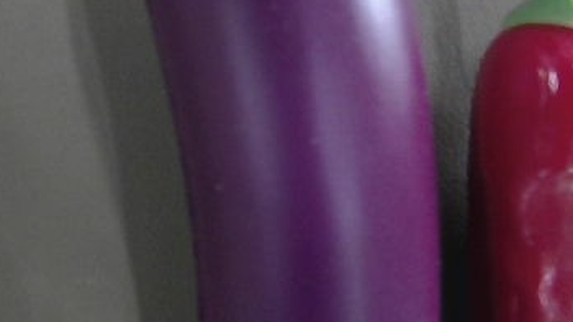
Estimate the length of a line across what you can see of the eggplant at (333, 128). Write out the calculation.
Actual size: about 4.1 cm
Opposite edges: (181, 149), (429, 116)
Size in the image = sqrt((429 - 181)^2 + (149 - 116)^2) = 250 px
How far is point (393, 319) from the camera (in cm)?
12.0
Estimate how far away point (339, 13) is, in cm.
11.4
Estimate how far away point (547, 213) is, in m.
0.127
